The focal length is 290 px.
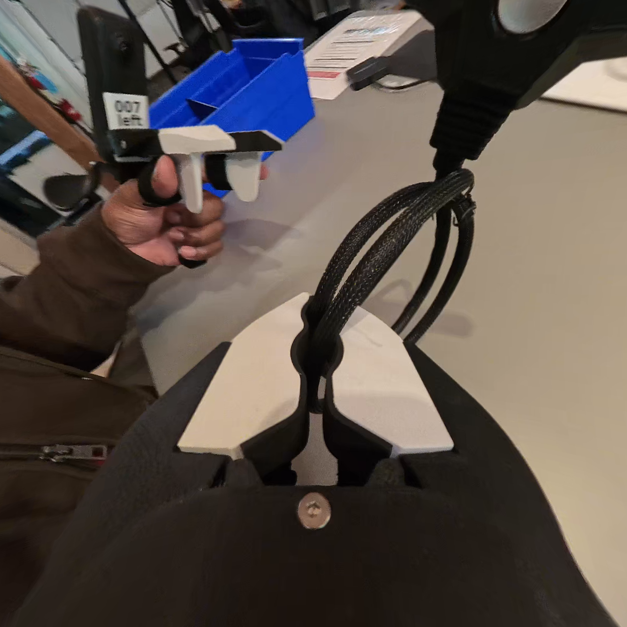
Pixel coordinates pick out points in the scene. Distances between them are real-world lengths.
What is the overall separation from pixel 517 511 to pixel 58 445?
29.0 centimetres

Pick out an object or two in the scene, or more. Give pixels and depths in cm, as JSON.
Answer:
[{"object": "printed sheet", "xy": [355, 47], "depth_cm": 57.9}, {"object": "blue bin", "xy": [245, 91], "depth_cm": 40.5}, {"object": "switch", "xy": [495, 29], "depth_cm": 8.1}]

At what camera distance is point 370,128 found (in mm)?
430

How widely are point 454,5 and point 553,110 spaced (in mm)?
366

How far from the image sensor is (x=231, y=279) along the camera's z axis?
377 millimetres

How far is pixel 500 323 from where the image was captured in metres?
0.234

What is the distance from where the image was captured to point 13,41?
13.068ft

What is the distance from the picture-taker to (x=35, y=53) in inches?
163.79

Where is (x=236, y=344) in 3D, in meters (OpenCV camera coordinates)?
(-0.026, 0.010, 0.095)

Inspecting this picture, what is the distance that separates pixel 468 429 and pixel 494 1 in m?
0.116

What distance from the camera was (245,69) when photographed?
1.857 feet

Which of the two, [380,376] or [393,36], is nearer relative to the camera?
[380,376]

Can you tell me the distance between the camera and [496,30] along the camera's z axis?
81 mm

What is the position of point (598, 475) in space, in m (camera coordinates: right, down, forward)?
(0.177, 0.101, 0.172)

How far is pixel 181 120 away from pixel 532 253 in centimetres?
62.4

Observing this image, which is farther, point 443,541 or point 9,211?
point 9,211

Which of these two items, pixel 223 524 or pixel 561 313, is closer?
pixel 223 524

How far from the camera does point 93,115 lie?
0.855 feet
